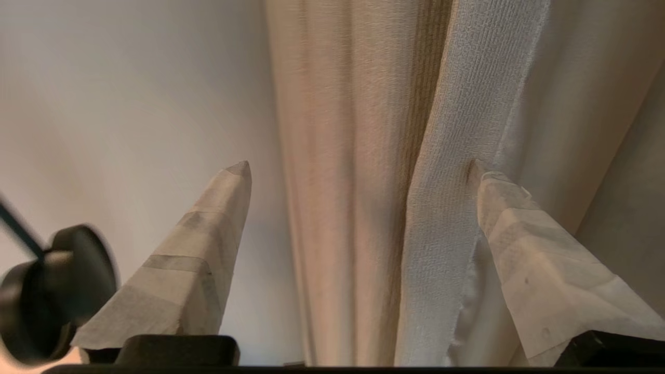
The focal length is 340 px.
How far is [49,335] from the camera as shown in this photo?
37.7 cm

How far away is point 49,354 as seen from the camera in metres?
0.374

